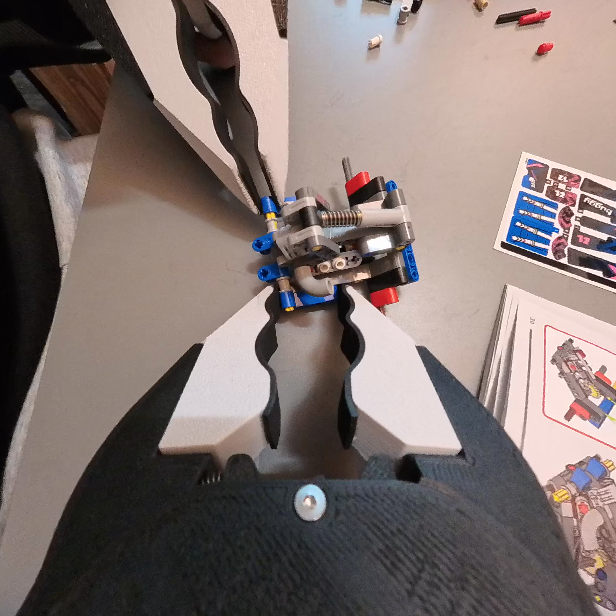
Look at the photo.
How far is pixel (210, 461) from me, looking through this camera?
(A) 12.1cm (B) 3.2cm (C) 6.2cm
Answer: C
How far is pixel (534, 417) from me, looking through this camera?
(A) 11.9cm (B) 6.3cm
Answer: A
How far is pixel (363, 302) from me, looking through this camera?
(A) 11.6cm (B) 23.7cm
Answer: A
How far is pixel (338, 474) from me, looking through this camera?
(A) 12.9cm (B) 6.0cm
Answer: A
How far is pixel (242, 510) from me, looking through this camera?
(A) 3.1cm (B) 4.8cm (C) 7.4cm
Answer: B
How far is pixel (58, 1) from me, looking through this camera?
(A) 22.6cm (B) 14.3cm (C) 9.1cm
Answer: A
